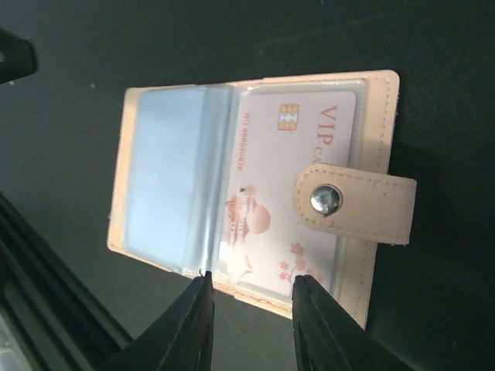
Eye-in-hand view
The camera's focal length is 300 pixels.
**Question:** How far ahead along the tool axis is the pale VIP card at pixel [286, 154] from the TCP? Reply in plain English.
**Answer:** The pale VIP card at pixel [286, 154] lies ahead of the gripper tips, along the gripper axis, by 5 cm.

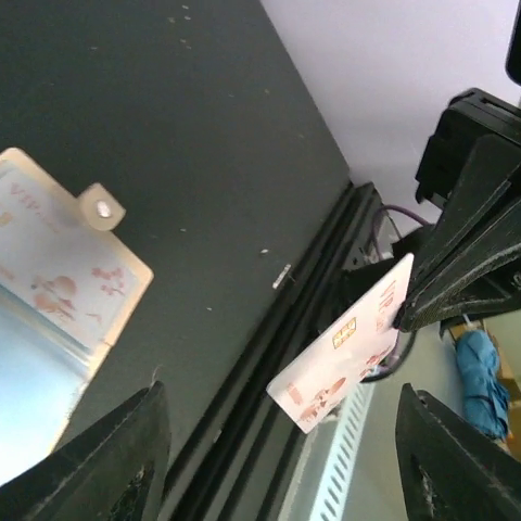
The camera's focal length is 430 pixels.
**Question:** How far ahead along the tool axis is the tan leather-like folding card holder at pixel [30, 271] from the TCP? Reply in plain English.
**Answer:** The tan leather-like folding card holder at pixel [30, 271] lies ahead of the gripper tips, along the gripper axis, by 11 cm.

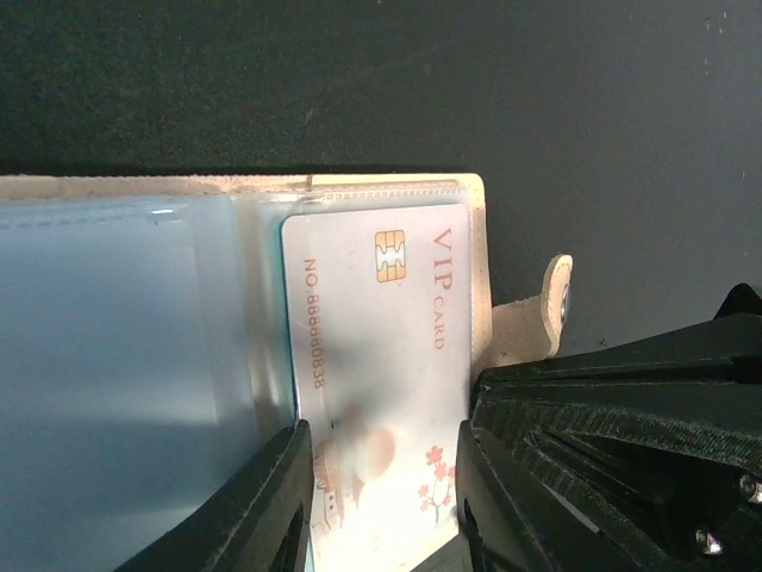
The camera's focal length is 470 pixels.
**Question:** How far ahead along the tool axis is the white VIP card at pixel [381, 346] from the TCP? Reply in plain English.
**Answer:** The white VIP card at pixel [381, 346] lies ahead of the gripper tips, along the gripper axis, by 2 cm.

